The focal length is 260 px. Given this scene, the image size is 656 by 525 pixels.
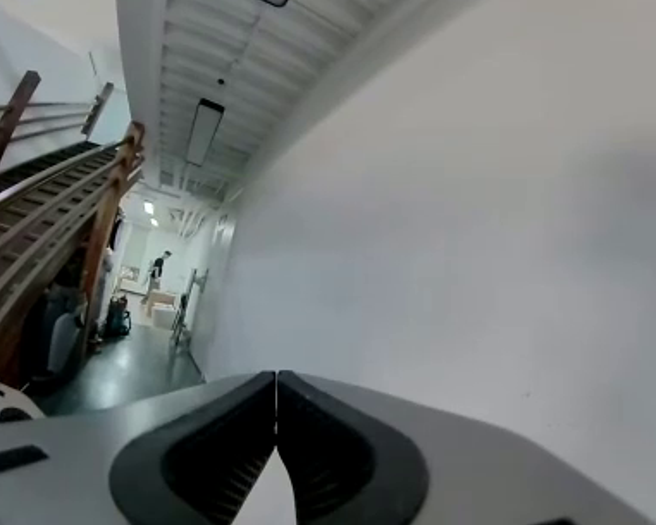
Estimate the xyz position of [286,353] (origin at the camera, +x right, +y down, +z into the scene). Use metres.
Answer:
(-0.173, 0.402, 1.098)

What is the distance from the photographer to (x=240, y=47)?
1.287 meters

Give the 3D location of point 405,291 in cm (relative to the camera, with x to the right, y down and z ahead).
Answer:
(20.1, 7.6, 67.5)

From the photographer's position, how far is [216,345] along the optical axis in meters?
2.075

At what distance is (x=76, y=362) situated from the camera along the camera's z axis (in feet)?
5.517

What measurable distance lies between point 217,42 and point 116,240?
9.308ft

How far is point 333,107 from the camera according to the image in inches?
49.32

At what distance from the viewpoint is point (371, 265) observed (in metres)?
0.803

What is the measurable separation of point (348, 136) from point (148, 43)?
132.7cm

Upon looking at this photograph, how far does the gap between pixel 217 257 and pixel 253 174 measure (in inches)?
42.53

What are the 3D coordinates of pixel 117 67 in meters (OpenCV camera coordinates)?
(-2.779, -2.715, 2.301)

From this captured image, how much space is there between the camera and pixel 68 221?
3.923 ft

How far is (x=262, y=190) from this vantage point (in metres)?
1.963

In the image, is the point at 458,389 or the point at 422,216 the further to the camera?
the point at 422,216

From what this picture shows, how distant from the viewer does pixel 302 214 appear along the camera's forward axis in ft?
4.198

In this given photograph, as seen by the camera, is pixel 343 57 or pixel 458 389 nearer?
pixel 458 389

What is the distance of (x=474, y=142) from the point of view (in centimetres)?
57.5

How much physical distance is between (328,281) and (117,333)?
353.4 centimetres

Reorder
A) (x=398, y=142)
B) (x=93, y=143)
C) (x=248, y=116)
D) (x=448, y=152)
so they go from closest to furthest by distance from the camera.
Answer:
(x=448, y=152) → (x=398, y=142) → (x=248, y=116) → (x=93, y=143)

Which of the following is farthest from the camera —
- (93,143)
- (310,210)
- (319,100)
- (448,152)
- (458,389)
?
(93,143)

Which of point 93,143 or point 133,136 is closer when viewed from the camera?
point 133,136

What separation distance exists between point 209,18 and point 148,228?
9.778ft

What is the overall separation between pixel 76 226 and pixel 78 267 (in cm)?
65.7
